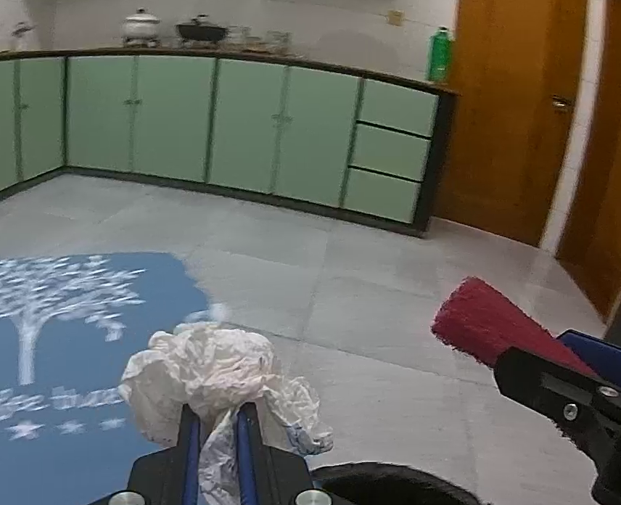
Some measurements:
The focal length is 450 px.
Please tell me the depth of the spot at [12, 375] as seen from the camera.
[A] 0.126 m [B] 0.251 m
B

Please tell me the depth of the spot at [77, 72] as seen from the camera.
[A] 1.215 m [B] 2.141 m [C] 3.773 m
B

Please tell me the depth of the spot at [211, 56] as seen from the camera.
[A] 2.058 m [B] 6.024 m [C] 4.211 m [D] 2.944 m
A

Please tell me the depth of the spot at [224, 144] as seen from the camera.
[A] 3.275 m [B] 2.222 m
B

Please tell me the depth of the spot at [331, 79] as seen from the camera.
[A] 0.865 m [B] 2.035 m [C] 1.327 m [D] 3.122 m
B

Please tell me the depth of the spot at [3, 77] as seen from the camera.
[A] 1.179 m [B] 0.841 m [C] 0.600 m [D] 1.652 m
D

